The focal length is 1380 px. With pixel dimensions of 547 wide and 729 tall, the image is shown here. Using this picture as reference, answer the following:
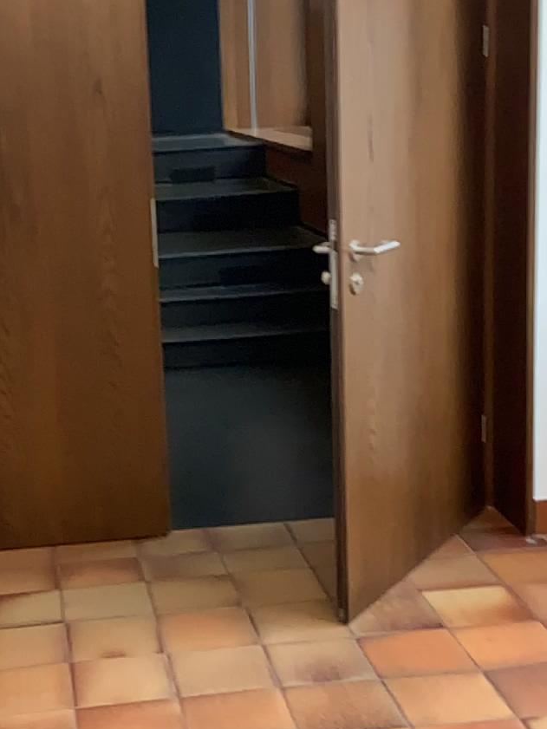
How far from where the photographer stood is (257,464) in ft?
14.5

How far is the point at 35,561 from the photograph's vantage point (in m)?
4.22

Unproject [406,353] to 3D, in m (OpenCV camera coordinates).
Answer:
(0.38, -0.03, 4.01)

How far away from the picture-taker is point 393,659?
3511 millimetres

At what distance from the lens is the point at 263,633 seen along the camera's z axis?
3.69 metres

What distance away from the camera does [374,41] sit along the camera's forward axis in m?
3.58

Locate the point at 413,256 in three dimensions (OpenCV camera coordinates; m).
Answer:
(0.41, -0.32, 4.10)

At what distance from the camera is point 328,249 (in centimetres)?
359

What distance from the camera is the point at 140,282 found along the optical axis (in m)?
4.24

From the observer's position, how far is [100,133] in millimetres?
4102

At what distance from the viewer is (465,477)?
4464 millimetres
